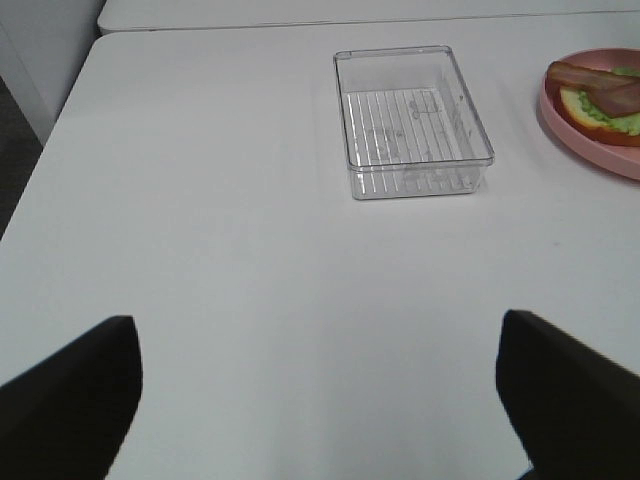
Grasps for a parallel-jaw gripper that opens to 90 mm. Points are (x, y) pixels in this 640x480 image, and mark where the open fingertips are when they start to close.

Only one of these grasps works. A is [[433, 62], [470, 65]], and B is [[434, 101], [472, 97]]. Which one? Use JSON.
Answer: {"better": "B", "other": "slips"}

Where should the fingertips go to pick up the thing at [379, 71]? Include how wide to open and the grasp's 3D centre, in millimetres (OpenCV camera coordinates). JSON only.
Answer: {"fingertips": [[432, 99], [480, 110]], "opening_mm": 52, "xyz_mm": [149, -123, 536]}

